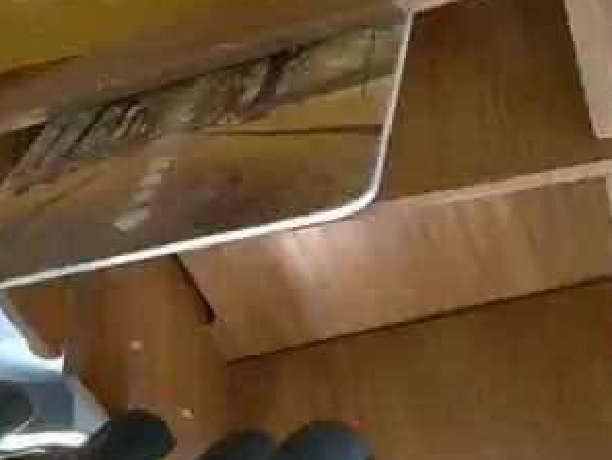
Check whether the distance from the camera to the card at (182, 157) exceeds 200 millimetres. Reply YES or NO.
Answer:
NO
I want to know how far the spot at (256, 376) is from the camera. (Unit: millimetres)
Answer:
Approximately 230 millimetres.
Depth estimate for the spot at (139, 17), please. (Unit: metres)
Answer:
0.124 metres, roughly.
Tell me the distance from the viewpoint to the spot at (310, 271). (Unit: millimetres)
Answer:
It's 208 millimetres away.
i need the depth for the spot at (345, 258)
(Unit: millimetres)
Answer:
About 204 millimetres from the camera.
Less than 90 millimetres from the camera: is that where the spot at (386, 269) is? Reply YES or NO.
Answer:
NO
